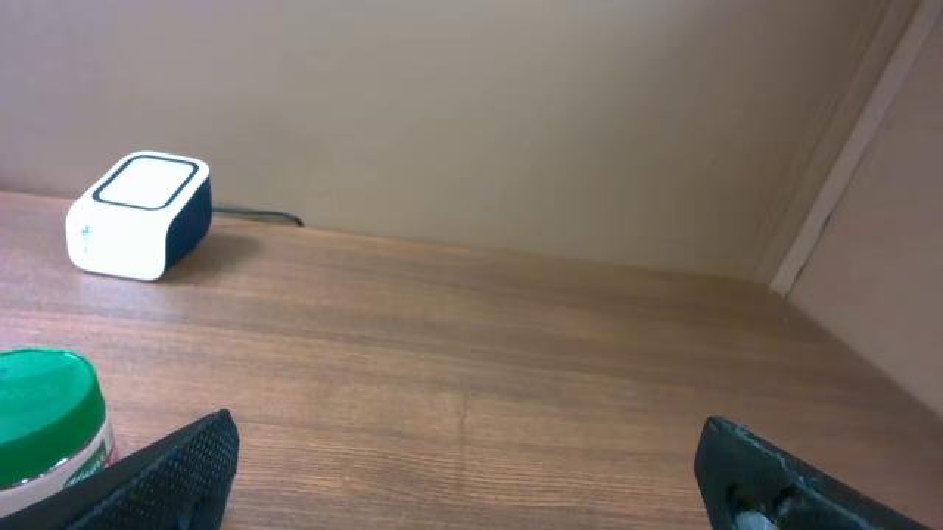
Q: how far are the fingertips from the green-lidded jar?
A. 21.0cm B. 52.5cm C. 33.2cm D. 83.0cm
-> A
